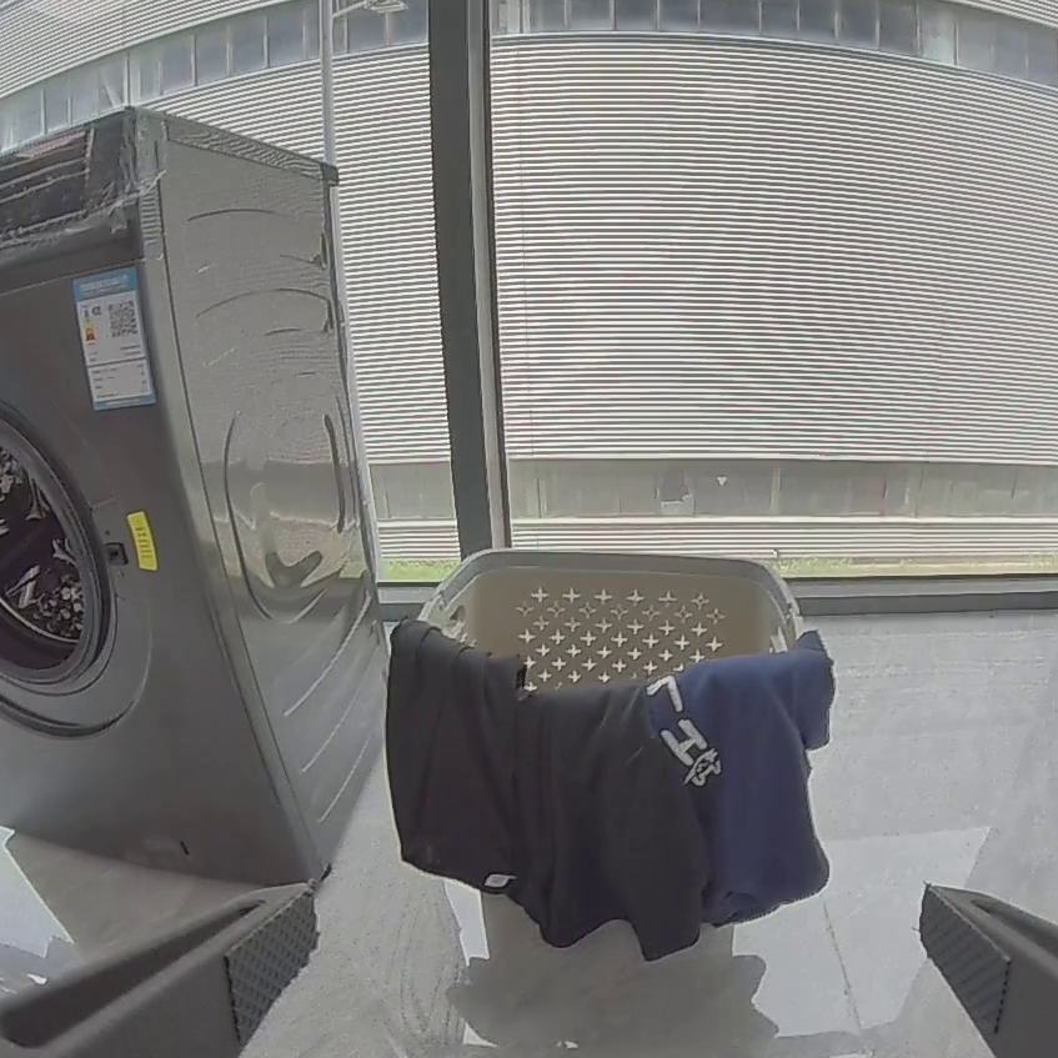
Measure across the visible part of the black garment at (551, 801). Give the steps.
Actual span ≈ 30.4 cm
Edges: (386, 756), (706, 844)
Span in pixels = sqrt((706 - 386)^2 + (844 - 756)^2) = 332 px
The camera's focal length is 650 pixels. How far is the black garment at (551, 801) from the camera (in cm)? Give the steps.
Distance = focal length * actual span / span in pixels = 650 * 30.4 / 332 = 59.5 cm
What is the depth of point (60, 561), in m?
0.608
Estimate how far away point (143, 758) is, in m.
0.620
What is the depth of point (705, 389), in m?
1.241
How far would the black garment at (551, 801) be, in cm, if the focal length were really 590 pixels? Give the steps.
Distance = focal length * actual span / span in pixels = 590 * 30.4 / 332 = 54.0 cm
